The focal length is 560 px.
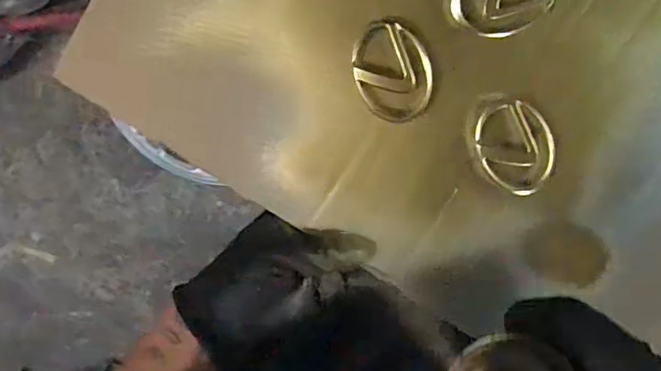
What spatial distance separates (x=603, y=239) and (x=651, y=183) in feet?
0.156

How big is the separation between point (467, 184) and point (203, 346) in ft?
0.661

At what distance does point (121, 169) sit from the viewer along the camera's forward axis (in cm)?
140.2

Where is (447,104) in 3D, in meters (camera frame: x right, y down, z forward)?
(0.079, -0.054, 0.365)

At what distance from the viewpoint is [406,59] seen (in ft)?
1.107

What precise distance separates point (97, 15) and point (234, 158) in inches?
4.71

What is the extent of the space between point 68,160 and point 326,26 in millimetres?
1201

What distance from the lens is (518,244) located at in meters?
0.374

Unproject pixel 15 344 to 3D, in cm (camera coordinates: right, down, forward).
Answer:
(-77.5, 39.2, 148.3)

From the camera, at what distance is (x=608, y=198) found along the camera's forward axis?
358mm

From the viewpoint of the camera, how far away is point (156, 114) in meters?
0.370

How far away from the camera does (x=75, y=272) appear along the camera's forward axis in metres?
1.433

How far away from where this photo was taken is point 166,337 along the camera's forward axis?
383mm

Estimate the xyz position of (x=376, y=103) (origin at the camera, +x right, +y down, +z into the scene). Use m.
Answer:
(0.031, -0.053, 0.352)

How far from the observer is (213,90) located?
1.226 ft

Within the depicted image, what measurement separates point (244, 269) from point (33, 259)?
1.233 meters

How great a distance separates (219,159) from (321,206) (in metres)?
0.075

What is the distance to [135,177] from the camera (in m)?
1.403
